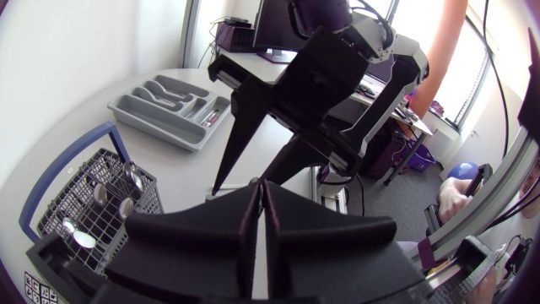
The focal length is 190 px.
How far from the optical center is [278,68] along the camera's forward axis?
123.9 centimetres

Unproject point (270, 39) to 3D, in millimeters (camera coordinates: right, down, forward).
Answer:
(57, -670, 1182)

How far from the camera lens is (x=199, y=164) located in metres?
0.46

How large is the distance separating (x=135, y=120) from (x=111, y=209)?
32.7 centimetres

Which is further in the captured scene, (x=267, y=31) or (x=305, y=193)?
(x=267, y=31)

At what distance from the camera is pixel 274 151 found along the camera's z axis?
0.57 metres

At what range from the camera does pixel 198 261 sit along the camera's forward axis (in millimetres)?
35

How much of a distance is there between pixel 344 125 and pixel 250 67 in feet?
5.45

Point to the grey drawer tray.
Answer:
(169, 107)

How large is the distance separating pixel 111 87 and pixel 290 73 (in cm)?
85.7

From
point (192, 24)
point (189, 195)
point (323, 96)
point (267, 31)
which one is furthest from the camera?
point (267, 31)

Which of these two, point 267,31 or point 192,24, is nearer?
point 192,24

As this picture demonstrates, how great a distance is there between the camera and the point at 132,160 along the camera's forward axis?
15.98 inches

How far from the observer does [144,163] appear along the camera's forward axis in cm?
41.1

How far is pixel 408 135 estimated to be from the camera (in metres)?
1.49

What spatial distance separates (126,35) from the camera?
0.63 m

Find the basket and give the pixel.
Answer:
(89, 203)

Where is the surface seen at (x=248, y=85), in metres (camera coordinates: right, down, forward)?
(-0.011, -0.041, 0.147)

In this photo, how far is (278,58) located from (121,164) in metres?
1.38
